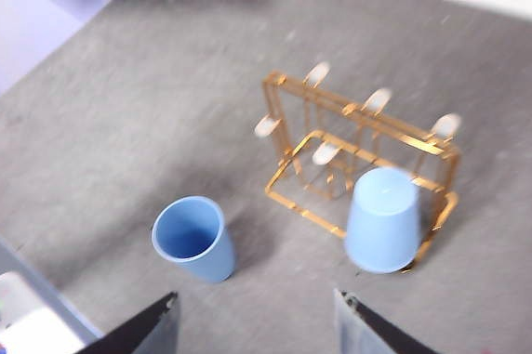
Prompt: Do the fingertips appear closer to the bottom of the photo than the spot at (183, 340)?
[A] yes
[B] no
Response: B

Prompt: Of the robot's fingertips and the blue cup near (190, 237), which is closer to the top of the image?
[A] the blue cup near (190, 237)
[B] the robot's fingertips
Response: A

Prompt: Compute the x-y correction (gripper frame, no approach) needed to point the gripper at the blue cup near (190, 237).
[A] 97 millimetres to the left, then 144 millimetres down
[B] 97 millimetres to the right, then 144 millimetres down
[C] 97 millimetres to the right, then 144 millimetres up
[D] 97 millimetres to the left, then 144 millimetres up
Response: A

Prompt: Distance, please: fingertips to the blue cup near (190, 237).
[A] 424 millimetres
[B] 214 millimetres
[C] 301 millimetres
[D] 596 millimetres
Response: A

